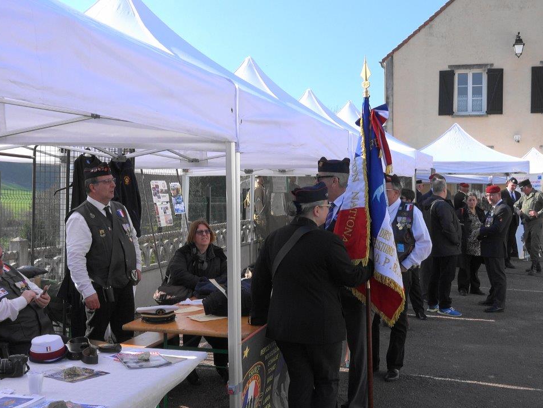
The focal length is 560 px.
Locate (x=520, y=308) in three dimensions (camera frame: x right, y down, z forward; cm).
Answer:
(365, 154, 849)

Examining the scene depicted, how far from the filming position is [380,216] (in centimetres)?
397

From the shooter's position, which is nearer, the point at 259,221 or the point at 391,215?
the point at 391,215

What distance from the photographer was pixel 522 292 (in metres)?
9.77

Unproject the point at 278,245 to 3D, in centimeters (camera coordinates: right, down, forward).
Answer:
(4, 26, 357)

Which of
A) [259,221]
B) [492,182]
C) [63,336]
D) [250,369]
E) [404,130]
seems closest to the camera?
[250,369]

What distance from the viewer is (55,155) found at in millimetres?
5572

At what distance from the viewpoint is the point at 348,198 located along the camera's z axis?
403 cm

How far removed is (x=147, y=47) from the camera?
8.89 feet

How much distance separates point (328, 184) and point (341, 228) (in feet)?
1.79

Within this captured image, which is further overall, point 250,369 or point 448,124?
point 448,124

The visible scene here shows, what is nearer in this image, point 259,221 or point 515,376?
point 515,376

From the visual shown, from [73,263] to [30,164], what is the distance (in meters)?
2.13

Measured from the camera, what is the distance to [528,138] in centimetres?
2079

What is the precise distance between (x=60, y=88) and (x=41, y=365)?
1512 mm

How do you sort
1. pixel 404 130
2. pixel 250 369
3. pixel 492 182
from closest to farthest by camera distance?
pixel 250 369, pixel 492 182, pixel 404 130

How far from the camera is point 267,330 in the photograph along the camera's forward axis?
11.8 ft

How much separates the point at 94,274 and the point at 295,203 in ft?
6.18

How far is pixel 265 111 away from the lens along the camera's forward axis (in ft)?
12.5

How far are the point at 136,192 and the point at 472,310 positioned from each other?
5.30 meters

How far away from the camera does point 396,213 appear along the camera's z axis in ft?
18.2

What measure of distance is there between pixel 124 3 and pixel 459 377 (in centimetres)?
450

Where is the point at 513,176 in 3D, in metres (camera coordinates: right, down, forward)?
(6.87, -0.78, 16.36)
